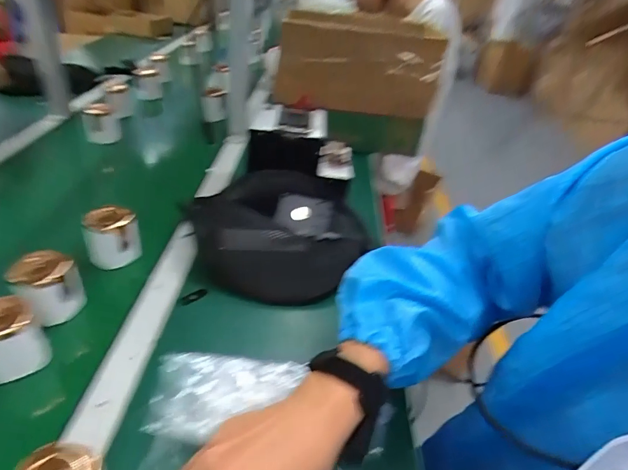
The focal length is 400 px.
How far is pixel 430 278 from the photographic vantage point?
0.373 meters

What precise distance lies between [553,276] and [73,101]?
3.623 ft

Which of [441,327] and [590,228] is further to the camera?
[441,327]

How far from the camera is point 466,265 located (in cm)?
37.0

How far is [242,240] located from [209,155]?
24.85 inches

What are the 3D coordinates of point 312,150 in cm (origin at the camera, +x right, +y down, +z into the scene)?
(-0.4, -13.8, 65.7)

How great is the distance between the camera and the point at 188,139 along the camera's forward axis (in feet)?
3.491

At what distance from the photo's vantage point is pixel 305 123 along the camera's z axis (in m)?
0.726

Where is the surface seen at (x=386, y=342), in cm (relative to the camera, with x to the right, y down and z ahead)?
(5.9, 8.9, 34.0)

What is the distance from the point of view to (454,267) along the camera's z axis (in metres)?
0.372

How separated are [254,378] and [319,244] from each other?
244 mm

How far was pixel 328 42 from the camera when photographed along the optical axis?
2.521 feet

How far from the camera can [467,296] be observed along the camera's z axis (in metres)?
0.368

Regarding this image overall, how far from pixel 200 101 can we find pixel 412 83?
51.4cm

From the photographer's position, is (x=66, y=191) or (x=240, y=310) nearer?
(x=240, y=310)

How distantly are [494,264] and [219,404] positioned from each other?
281 mm

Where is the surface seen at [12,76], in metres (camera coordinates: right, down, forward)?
(-0.812, -0.428, 1.009)

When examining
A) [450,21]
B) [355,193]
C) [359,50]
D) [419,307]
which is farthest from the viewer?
[450,21]

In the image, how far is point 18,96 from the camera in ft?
3.413

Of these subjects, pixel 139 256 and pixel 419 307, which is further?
pixel 139 256

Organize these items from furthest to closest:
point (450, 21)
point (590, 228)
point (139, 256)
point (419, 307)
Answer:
1. point (450, 21)
2. point (139, 256)
3. point (419, 307)
4. point (590, 228)

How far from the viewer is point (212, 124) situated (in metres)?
1.055

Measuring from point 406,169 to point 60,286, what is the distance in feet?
3.798
